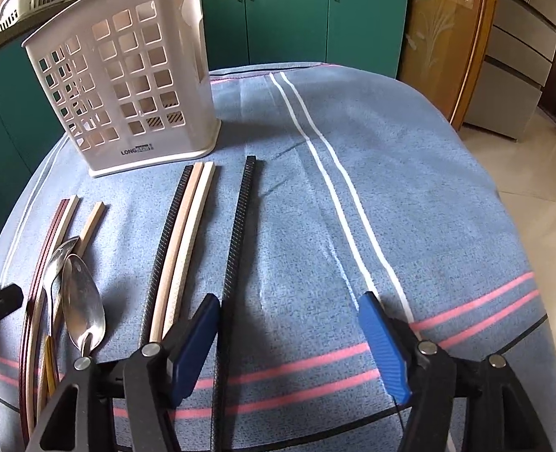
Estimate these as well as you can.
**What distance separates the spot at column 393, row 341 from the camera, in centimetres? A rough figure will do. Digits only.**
8

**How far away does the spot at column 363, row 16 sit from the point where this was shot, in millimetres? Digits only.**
956

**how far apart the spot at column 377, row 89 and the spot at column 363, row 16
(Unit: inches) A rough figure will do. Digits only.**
48

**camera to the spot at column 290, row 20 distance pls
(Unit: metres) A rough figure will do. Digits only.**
1.02

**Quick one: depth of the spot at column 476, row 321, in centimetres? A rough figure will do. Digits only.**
11

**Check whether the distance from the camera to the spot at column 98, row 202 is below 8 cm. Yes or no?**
no

